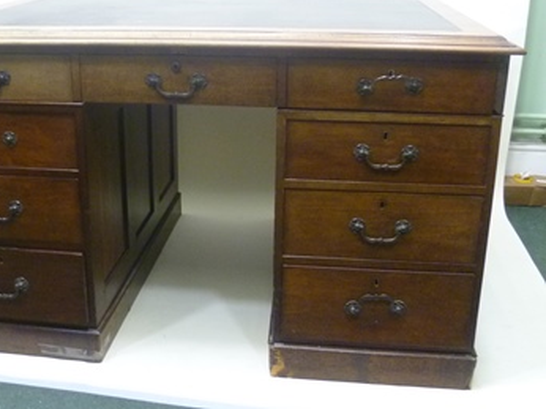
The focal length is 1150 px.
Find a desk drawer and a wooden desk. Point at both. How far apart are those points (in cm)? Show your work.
Desk drawer: pixel (390, 149), depth ≈ 256.9 cm
Wooden desk: pixel (108, 166), depth ≈ 286.9 cm
Difference in the image plane ≈ 65.4 cm
Depth difference = 286.9 - 256.9 = 30.0 cm
Straight-line distance = √(difference in the image plane² + depth difference²) = √(65.4² + 30.0²) = 72.0 cm
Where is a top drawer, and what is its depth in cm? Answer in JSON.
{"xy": [393, 86], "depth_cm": 251.6}
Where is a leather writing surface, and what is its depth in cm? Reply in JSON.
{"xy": [223, 13], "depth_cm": 291.7}
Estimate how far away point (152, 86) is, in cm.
261.4
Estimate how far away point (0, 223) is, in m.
2.78
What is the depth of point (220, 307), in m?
3.13
